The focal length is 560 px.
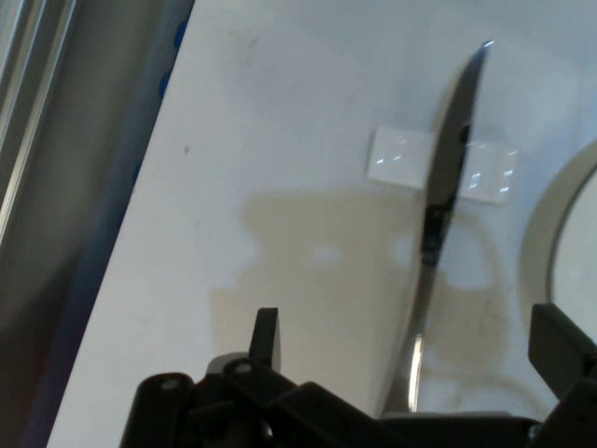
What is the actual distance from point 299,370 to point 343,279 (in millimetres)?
62

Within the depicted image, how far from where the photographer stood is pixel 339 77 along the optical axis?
32.5 centimetres

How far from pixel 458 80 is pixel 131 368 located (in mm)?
268

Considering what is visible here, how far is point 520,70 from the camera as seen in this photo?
0.298 m

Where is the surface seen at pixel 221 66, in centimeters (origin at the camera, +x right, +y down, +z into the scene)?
(-4.7, -9.6, 34.5)

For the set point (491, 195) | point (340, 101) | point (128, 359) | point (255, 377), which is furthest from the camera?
point (128, 359)

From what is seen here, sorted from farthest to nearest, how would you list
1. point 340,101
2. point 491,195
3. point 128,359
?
point 128,359 → point 340,101 → point 491,195

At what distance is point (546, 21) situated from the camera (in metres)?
0.294

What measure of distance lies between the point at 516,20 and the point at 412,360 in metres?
0.191

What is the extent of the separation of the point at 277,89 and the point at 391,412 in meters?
0.199

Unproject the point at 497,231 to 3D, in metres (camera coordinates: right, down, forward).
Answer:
(0.106, 0.005, 0.304)

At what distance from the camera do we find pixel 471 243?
12.12 inches

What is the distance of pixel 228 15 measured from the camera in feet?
1.124

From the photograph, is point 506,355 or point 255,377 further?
point 506,355

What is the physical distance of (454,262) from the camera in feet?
1.019

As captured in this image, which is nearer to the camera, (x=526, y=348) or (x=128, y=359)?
(x=526, y=348)

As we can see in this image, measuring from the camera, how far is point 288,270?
33.8 cm

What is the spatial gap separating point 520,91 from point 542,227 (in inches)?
2.83

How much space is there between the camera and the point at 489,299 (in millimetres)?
307

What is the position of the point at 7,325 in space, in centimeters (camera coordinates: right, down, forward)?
(-28.0, 9.8, 54.7)

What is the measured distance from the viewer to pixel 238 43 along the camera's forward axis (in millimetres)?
342

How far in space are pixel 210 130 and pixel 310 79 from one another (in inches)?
2.73

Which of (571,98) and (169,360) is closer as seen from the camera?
(571,98)
